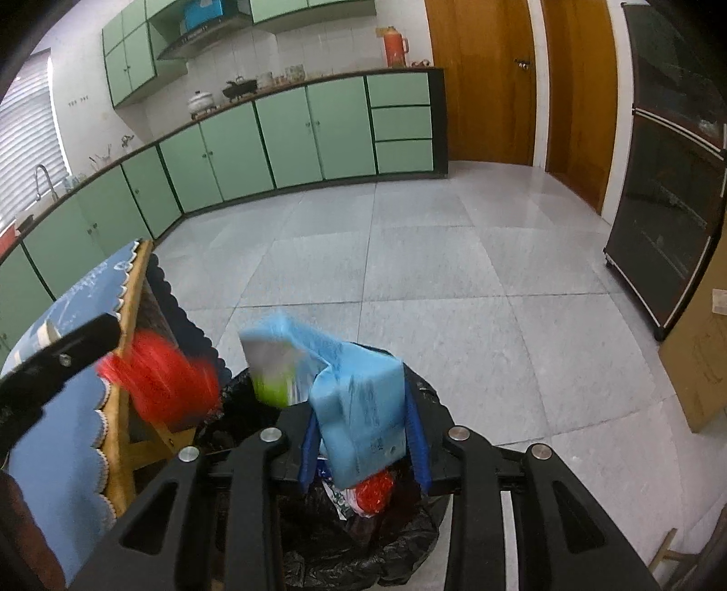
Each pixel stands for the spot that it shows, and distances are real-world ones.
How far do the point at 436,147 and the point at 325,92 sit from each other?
779mm

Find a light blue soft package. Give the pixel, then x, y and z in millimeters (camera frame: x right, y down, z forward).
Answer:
(359,422), at (-2, 40, 93)

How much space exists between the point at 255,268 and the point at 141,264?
868 millimetres

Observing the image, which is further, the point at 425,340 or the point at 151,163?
the point at 151,163

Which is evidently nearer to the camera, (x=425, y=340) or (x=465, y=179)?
(x=425, y=340)

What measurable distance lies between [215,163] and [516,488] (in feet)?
7.349

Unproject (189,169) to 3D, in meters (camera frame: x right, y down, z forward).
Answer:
(-1.346, -1.087, 1.645)

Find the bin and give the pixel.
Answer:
(429, 393)

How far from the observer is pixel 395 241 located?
116.2 centimetres

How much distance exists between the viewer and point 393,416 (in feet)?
0.326

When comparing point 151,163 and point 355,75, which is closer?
point 355,75

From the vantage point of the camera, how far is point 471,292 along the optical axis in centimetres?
88.3

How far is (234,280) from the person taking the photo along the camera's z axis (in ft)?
3.688

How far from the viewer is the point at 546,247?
1.021 m

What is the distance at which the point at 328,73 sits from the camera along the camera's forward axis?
154.5 centimetres

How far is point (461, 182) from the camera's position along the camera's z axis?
160.7cm

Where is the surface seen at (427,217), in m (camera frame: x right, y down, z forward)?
(0.312, -0.454, 1.289)

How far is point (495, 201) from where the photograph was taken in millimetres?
1372

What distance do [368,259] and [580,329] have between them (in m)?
0.822
